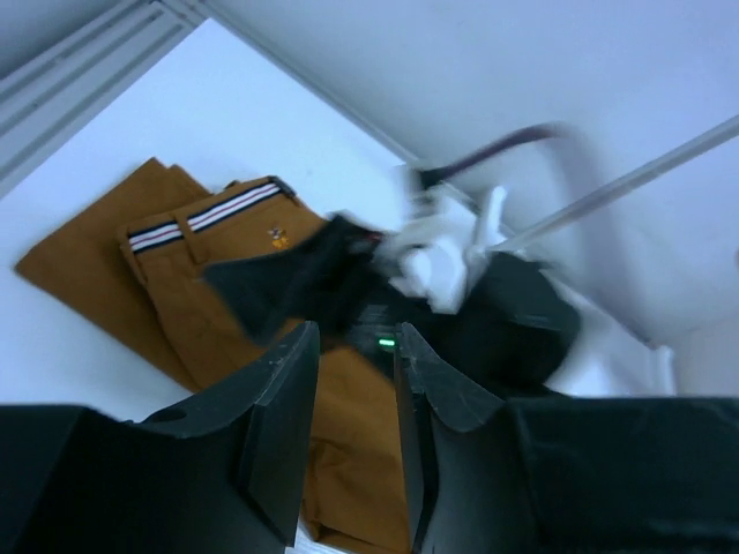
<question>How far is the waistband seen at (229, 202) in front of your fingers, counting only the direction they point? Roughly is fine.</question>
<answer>approx. 11 inches</answer>
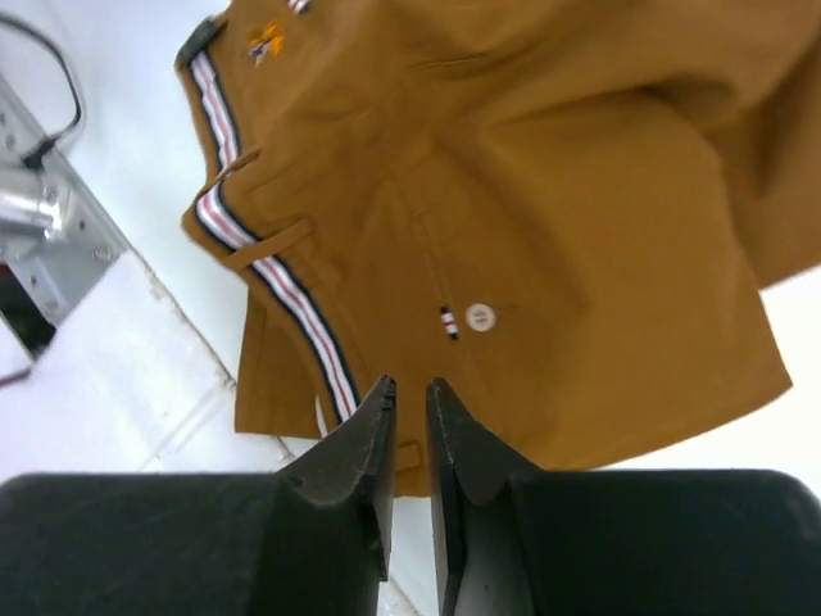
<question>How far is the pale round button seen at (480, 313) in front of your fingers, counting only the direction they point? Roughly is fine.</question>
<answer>approx. 4 inches</answer>
